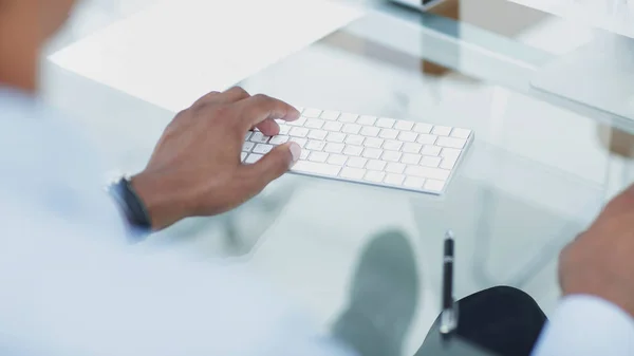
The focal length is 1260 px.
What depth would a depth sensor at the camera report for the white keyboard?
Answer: 1.36 m
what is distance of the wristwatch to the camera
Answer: 1.29 m
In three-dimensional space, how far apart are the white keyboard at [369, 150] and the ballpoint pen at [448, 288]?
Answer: 0.21 m
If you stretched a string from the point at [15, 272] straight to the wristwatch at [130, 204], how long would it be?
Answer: 0.13 m
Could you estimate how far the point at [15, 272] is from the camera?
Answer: 1.26 m
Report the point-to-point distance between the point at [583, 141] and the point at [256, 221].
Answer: 0.38 m
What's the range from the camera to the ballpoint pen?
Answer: 1.21 m
